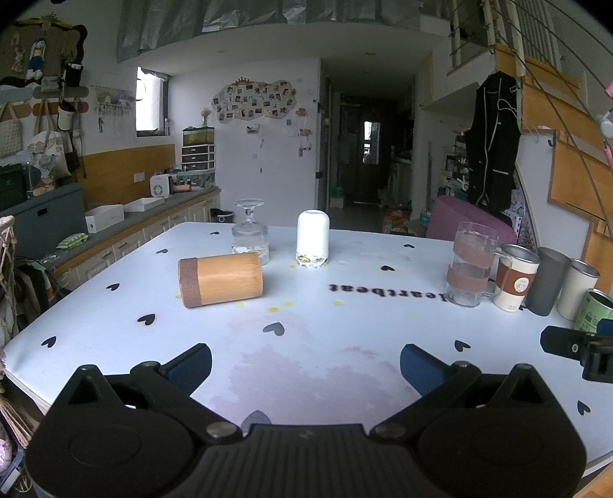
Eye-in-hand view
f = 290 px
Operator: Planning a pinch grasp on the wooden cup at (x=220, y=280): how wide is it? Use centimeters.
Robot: That'd be about 6.5 centimeters.
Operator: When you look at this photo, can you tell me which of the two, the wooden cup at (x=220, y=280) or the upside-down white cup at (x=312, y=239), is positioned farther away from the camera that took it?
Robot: The upside-down white cup is more distant.
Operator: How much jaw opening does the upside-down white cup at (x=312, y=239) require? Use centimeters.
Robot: Somewhere near 5.8 centimeters.
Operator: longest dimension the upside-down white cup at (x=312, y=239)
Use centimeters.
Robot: It's 10.5 centimeters long.
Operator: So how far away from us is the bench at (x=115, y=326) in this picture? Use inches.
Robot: It's 13.0 inches away.
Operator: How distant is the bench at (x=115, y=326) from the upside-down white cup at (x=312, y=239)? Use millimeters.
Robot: Roughly 353 millimeters in a straight line.
